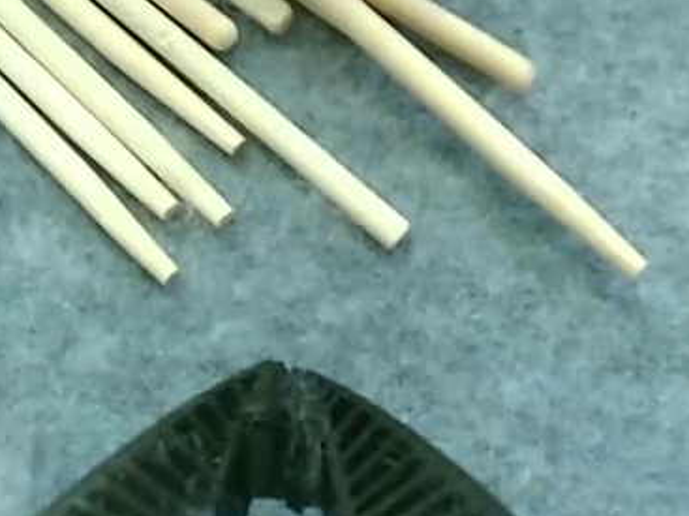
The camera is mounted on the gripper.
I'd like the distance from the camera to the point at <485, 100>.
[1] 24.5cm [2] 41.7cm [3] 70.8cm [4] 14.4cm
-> 4
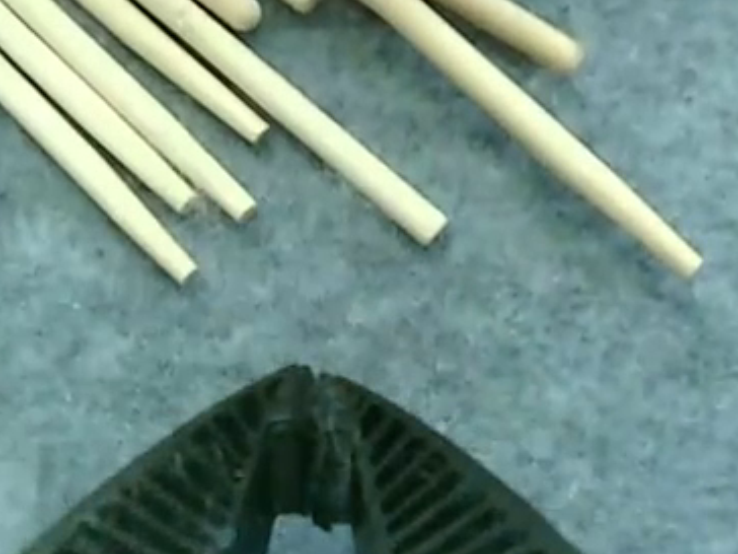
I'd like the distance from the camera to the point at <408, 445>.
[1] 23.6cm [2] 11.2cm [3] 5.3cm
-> 2
